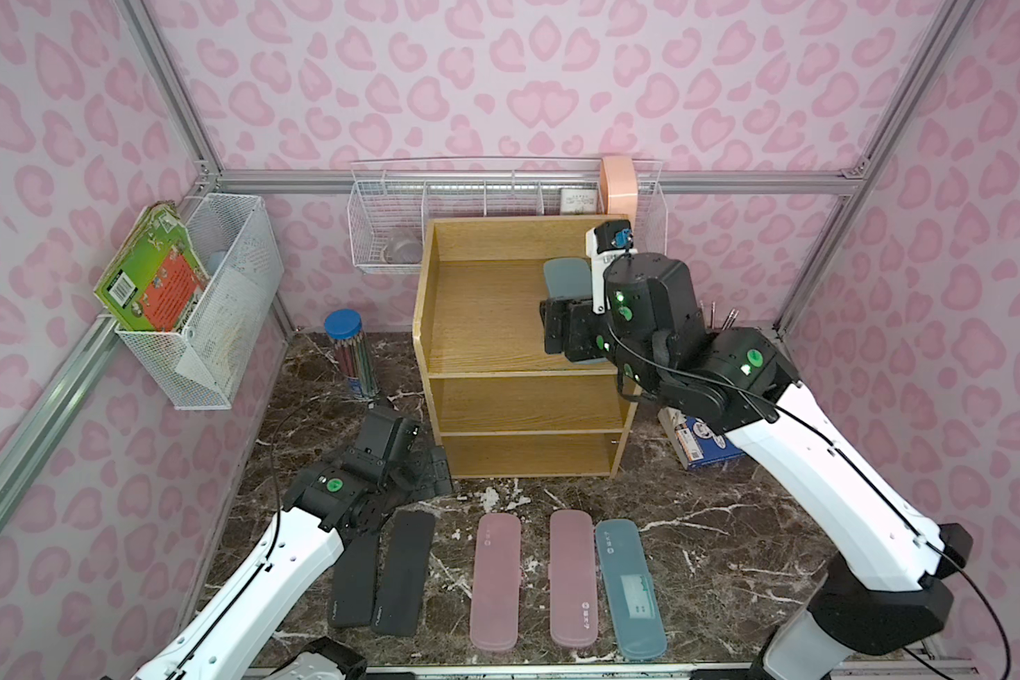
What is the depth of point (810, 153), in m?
0.96
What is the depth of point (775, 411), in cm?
41.4
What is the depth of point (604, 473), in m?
0.97
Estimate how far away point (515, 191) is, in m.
0.96
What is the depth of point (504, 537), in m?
0.90
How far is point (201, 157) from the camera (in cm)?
91.5
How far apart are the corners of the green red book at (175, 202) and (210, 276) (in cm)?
13.0
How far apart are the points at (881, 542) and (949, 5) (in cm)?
84.1
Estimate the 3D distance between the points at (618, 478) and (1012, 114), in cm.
78.5
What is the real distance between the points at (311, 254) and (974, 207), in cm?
117.0
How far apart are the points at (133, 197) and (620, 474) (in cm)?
92.6
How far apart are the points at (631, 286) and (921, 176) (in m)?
0.77
